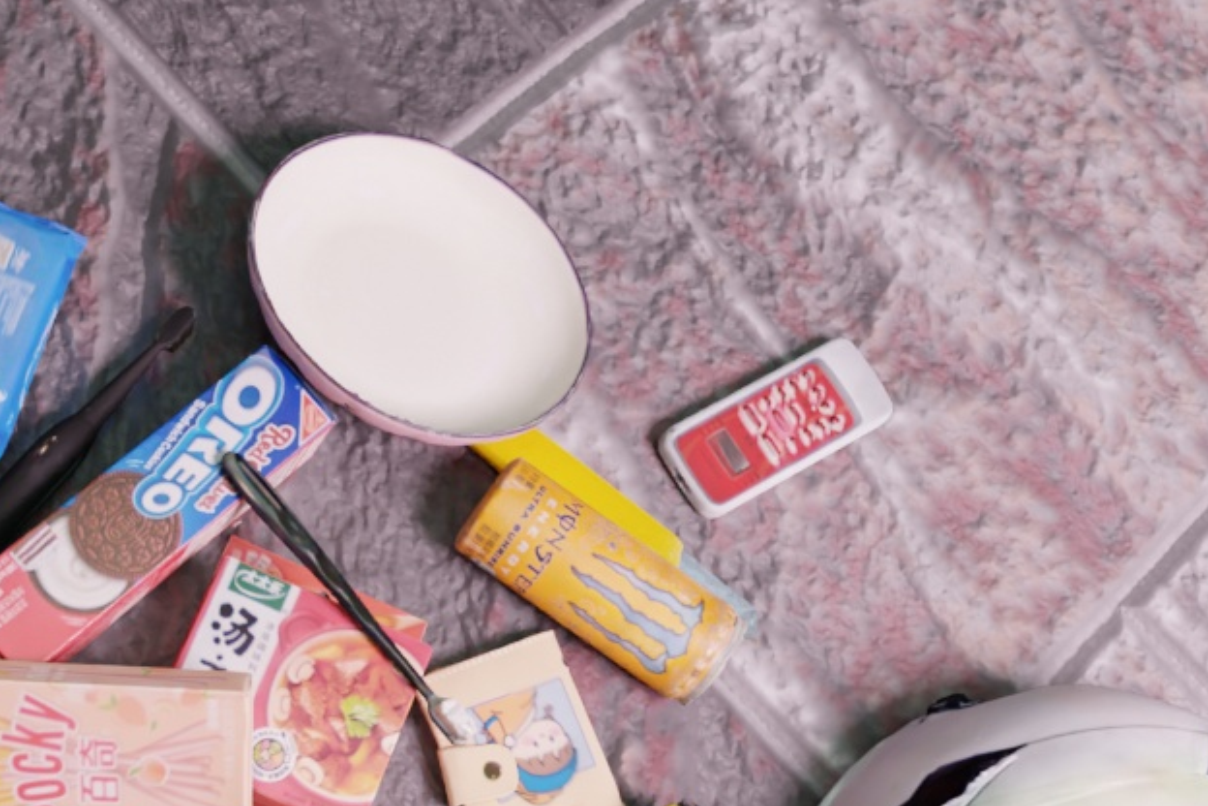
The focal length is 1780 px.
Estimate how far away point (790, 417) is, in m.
0.964
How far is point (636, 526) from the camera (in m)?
0.931
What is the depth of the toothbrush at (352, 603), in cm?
84.8
